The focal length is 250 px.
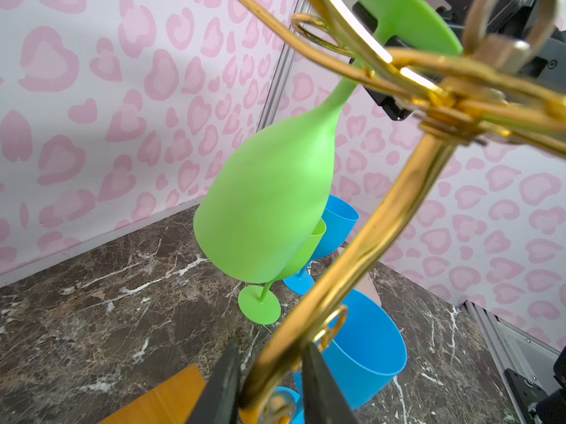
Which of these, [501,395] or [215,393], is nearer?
[215,393]

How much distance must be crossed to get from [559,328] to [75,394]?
100.4 cm

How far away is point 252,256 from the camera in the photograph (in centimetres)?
17.5

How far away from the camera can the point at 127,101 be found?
0.366 meters

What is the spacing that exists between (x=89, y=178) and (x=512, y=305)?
994 millimetres

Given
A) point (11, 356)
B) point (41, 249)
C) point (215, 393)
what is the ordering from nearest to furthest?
point (215, 393)
point (11, 356)
point (41, 249)

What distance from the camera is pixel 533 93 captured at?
2.08 inches

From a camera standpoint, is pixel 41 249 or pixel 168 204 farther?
pixel 168 204

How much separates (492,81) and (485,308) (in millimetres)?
889

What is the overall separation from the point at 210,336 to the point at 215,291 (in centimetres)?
7.6

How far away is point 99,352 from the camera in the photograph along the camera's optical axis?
10.70 inches

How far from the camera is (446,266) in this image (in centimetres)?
73.6

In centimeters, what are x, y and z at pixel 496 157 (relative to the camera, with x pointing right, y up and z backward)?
(50.9, 12.3, -63.3)

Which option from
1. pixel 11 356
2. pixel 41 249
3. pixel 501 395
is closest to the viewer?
pixel 11 356

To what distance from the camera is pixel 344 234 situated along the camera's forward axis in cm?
43.3

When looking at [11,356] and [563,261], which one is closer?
[11,356]

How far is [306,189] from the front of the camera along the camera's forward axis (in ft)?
0.533

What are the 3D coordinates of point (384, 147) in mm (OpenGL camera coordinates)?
(278, 167, -712)

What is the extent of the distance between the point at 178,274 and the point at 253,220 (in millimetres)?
294

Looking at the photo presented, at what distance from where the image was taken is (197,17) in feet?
1.359

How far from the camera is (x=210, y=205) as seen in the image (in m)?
0.177

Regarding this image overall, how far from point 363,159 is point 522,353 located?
562mm

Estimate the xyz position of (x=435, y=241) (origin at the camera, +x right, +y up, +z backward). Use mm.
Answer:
(421, -76, -729)
